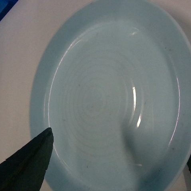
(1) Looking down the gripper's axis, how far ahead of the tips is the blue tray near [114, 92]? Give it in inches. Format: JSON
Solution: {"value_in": 1.6}
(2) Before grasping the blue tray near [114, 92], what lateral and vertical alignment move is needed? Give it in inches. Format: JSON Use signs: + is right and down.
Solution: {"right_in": 0.0, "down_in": -0.4}
